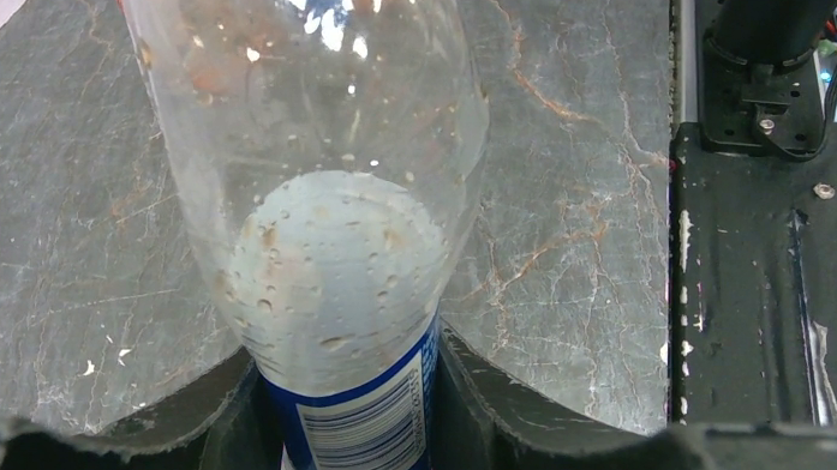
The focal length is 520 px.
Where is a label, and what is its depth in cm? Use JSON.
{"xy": [354, 431], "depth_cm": 9.5}
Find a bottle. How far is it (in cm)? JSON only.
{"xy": [329, 260], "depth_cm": 6.7}
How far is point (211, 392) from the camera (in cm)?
9.0
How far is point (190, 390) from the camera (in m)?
0.092
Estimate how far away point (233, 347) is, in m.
0.335
